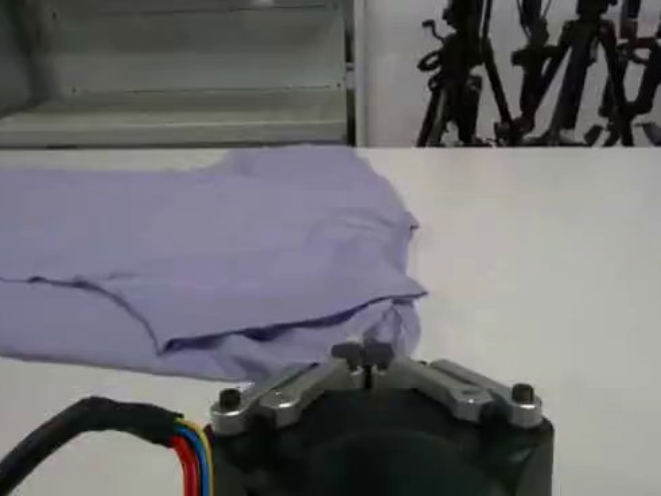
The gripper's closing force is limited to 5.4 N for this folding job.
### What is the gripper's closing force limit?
5.4 N

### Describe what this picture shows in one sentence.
A robot gripper is in front of a folded piece of purple cloth on a white table, with a shelf and black tripods in the background.

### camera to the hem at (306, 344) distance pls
around 0.253 metres

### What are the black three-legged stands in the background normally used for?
They are normally used to hold cameras or similar equipment steady.

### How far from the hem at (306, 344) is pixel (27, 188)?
around 0.411 metres

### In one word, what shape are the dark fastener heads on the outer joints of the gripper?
Round

